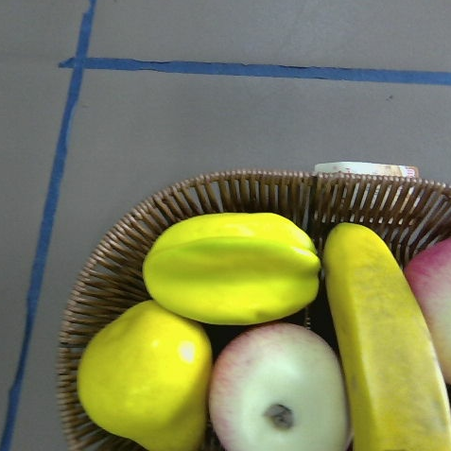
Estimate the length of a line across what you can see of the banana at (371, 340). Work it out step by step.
True size: about 3.4 cm
Endpoints: (340, 346), (428, 331)
Size in pixels = sqrt((428 - 340)^2 + (346 - 331)^2) = 89 px
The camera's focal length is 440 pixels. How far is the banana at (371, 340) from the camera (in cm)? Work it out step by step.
Depth = focal length * true size / size in pixels = 440 * 3.4 / 89 = 16.8 cm
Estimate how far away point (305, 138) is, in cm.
30.5
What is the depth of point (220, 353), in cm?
20.7
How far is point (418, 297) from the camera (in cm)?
20.2
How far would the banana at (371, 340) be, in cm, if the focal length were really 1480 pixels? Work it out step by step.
Depth = focal length * true size / size in pixels = 1480 * 3.4 / 89 = 56.5 cm
